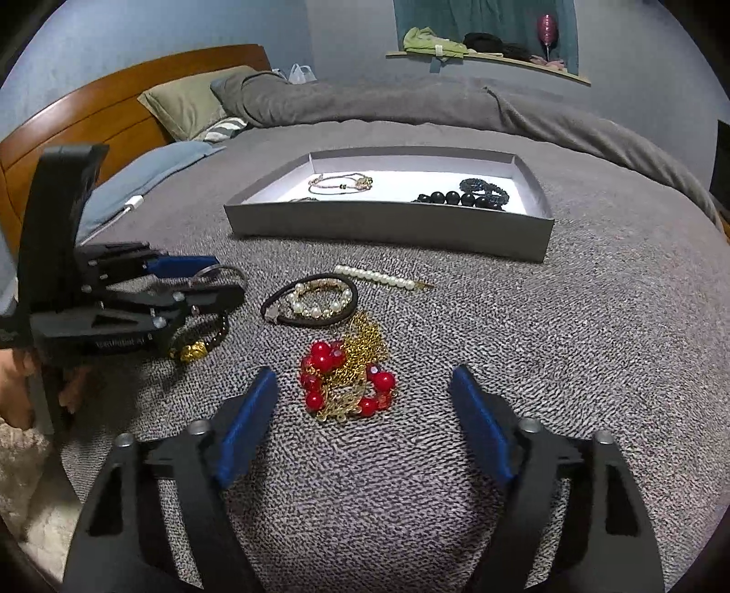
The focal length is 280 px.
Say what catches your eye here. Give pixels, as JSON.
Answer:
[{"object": "red-bead necklace", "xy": [347, 381]}]

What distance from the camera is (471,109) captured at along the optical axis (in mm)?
564

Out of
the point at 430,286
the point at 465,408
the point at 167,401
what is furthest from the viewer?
the point at 430,286

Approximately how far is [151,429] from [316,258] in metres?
0.165

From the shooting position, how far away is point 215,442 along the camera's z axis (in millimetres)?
67

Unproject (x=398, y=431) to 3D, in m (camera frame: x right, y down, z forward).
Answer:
(0.015, 0.053, 0.103)

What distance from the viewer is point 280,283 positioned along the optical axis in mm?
192

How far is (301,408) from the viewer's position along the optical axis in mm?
115

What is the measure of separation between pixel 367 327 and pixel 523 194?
0.235 meters

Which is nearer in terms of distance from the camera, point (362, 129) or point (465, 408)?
point (465, 408)

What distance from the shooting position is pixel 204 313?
0.152m

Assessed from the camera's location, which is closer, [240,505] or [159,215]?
[240,505]

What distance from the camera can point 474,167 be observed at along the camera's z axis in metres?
0.311

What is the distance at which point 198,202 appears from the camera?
380 mm

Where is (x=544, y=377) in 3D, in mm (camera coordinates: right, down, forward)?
(87, 37, 110)

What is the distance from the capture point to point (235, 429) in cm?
7.3

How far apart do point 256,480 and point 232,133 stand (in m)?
1.152

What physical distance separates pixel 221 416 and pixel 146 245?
0.609 ft
